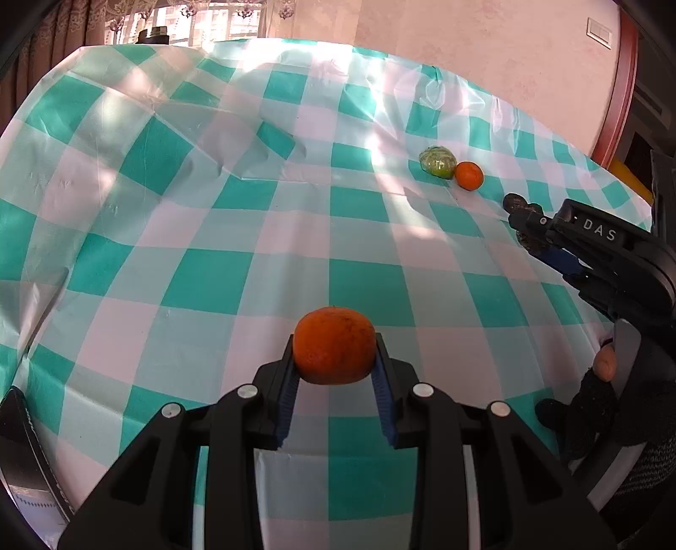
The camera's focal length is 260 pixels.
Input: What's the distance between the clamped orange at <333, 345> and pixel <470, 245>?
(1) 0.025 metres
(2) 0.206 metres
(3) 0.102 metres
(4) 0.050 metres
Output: 2
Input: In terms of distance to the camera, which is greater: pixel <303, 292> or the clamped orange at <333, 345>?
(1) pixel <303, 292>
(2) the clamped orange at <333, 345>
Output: 1
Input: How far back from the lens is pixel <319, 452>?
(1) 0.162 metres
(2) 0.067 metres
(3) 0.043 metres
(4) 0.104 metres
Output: 4
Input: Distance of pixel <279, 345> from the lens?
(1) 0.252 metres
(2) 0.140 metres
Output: 2
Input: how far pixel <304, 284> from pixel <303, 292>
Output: 0.007 metres
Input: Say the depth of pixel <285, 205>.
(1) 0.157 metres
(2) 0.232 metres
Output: 2
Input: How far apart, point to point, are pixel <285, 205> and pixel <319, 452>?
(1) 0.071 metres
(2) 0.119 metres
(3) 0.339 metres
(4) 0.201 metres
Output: 4
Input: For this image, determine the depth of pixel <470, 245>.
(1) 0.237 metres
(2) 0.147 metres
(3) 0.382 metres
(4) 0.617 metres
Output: 1
